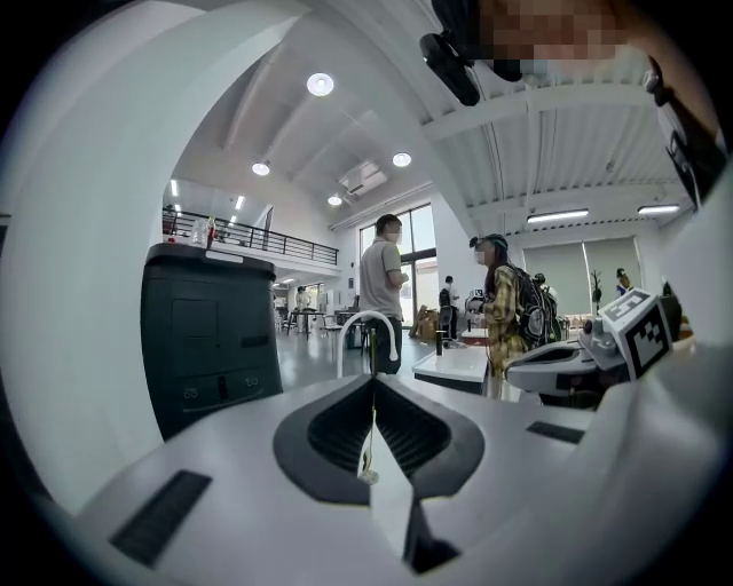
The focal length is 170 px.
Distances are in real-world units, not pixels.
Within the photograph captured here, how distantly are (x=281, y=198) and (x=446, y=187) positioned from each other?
5.329 meters

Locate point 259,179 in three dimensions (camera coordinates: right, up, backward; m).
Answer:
(-3.441, 3.504, -4.313)

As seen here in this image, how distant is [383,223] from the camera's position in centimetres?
137.3

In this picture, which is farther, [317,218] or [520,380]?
[317,218]

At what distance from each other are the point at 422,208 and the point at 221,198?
6.311 m

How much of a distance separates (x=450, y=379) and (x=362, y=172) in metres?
5.656

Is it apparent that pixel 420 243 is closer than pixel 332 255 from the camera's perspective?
Yes

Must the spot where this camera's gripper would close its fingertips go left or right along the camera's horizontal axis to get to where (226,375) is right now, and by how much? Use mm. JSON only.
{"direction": "left", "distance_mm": 507}

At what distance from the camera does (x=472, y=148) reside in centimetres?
144.1

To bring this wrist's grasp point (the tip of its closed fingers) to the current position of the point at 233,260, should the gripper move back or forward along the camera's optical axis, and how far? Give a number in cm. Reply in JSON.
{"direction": "forward", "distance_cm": 37.6}

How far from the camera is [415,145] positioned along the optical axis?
1375 mm

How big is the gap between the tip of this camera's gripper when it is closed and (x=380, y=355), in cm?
124.2

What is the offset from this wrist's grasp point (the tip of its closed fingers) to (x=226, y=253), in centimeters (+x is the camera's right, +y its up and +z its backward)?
(-48.1, 17.7, -35.9)

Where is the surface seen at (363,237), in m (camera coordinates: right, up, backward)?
(-0.230, 2.113, -6.654)

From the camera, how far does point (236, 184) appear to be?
12.830 ft

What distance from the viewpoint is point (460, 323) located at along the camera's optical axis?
408.6 cm

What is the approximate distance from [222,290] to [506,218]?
13.715ft

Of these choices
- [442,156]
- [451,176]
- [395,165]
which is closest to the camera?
[442,156]

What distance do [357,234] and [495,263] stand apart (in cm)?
607.6

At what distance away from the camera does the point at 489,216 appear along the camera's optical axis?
8.989 feet

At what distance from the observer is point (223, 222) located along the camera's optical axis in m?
4.115

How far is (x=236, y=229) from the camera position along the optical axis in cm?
429.5

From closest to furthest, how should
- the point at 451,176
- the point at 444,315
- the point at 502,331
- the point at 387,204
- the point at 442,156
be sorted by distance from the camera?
the point at 502,331 < the point at 442,156 < the point at 451,176 < the point at 444,315 < the point at 387,204

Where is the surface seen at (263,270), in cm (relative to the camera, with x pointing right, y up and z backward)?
(-41.9, 8.0, -62.3)

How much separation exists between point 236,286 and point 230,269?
0.067 meters

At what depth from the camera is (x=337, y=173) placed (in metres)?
4.889

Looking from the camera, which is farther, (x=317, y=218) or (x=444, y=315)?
(x=317, y=218)
